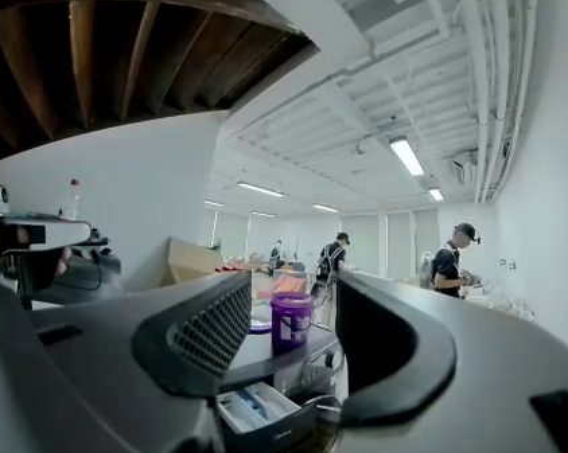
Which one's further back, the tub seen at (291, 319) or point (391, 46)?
point (391, 46)
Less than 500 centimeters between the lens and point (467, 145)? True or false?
true
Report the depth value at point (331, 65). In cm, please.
roughly 103.0 centimeters
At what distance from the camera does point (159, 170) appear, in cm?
roughly 152.2 centimeters
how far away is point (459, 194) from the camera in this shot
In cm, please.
roughly 357.9 centimeters
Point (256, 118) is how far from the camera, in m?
roughly 1.782 meters
